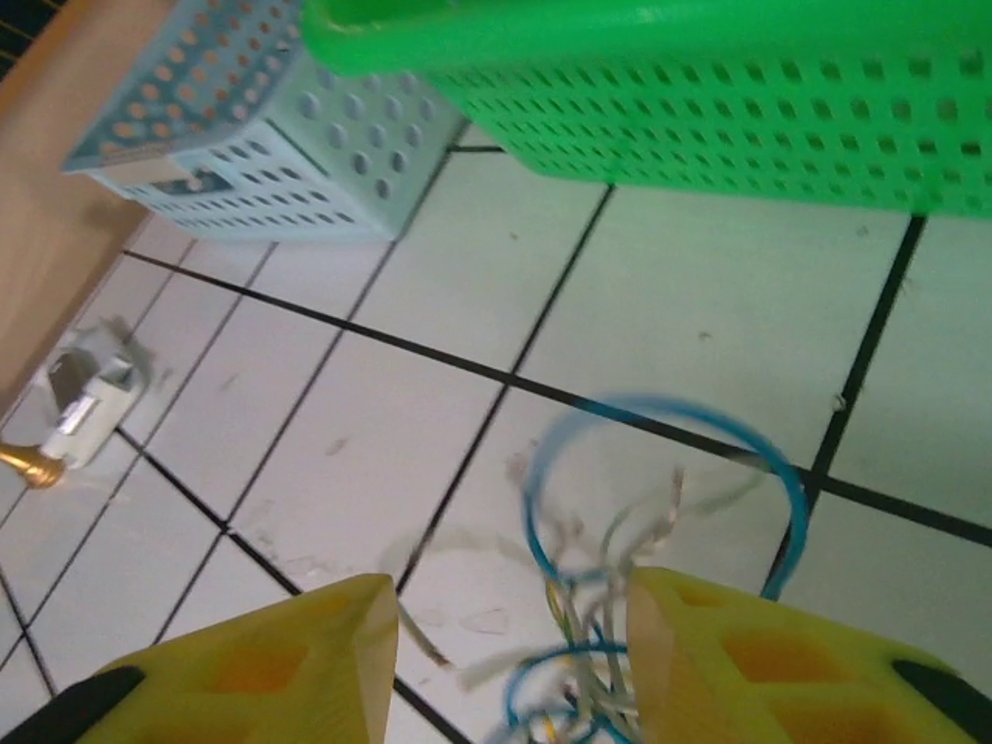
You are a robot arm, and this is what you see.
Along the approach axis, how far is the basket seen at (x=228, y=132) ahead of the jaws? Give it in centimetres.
Approximately 16.7 cm
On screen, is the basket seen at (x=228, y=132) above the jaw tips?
Yes
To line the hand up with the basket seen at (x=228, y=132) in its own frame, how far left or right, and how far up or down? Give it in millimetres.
99 mm left, 54 mm up
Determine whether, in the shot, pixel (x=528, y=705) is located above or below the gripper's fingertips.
Below
